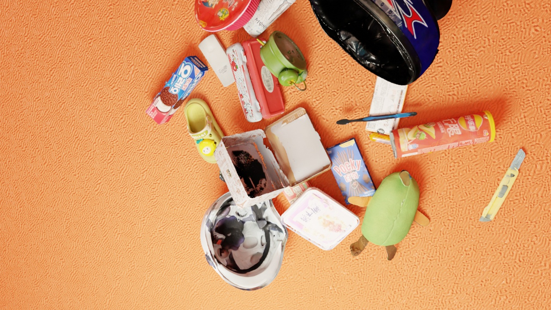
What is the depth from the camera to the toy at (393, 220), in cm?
97.9
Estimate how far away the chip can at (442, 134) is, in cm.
90.4
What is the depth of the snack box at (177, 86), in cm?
108.5
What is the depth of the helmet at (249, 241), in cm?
106.2
